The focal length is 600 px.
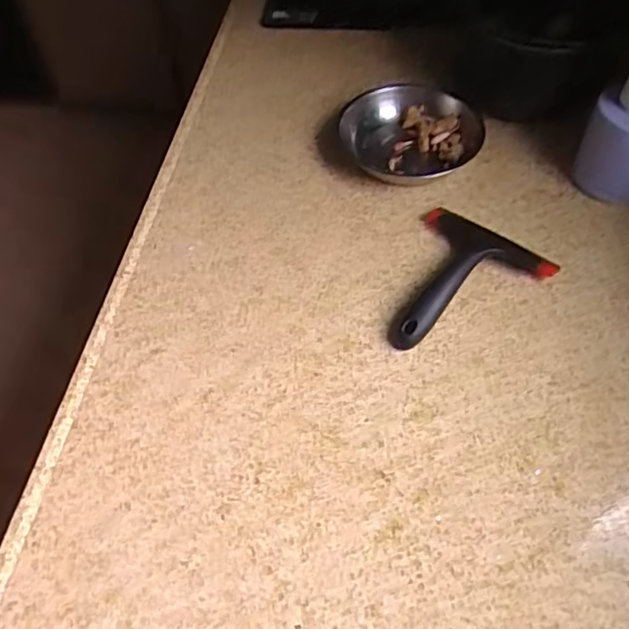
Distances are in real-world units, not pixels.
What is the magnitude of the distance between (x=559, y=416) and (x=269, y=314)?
10.49 inches

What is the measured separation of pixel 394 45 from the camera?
0.777m

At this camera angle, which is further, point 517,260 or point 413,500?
point 517,260

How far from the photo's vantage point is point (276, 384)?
52.3 cm

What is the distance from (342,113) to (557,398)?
0.402 metres

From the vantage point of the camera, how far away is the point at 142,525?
0.458 metres

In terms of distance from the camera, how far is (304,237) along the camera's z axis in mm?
625

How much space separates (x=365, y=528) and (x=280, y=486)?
0.072 meters

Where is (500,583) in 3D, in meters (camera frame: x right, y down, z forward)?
(0.130, 0.187, 0.421)

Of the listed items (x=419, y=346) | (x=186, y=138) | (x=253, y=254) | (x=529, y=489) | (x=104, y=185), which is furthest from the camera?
(x=104, y=185)

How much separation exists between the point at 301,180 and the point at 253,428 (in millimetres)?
300

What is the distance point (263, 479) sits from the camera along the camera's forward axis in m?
0.475

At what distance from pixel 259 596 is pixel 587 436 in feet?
0.922

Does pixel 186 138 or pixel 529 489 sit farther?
pixel 186 138

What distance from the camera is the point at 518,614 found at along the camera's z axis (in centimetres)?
40.9

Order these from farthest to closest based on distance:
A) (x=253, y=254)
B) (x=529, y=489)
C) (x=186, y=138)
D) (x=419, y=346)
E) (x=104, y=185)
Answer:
(x=104, y=185), (x=186, y=138), (x=253, y=254), (x=419, y=346), (x=529, y=489)

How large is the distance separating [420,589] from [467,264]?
281 millimetres

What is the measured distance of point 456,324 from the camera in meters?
0.551

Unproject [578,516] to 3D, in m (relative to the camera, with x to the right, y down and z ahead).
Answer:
(0.194, 0.149, 0.445)

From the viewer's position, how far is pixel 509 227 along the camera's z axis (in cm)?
61.5

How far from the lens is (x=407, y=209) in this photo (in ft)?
2.094

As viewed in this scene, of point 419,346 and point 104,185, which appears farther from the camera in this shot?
point 104,185

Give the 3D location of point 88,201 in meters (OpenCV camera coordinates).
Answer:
(-0.728, -0.365, 1.949)
